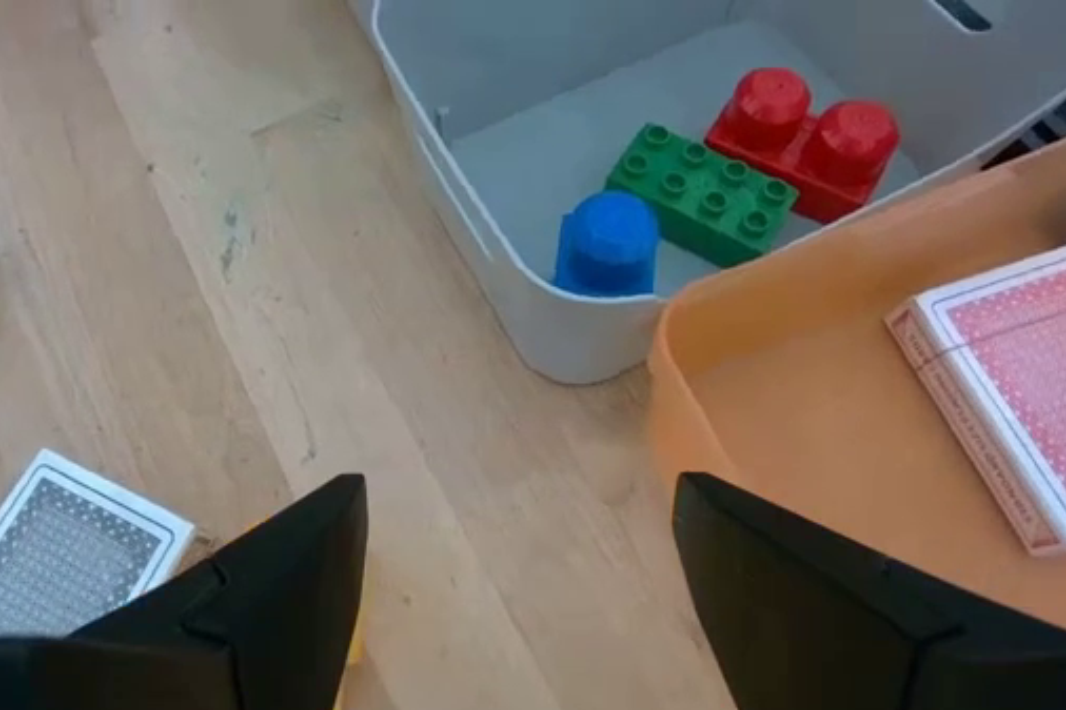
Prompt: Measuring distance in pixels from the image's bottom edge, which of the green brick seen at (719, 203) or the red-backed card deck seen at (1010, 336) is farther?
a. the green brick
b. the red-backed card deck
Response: a

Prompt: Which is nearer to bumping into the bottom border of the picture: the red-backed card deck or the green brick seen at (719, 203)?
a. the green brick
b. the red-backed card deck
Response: b

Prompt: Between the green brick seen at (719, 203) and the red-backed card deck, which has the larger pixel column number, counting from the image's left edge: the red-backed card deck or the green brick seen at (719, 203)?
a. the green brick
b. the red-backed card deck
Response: b

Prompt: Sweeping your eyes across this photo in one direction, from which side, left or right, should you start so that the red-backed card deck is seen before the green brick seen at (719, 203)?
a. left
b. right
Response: b

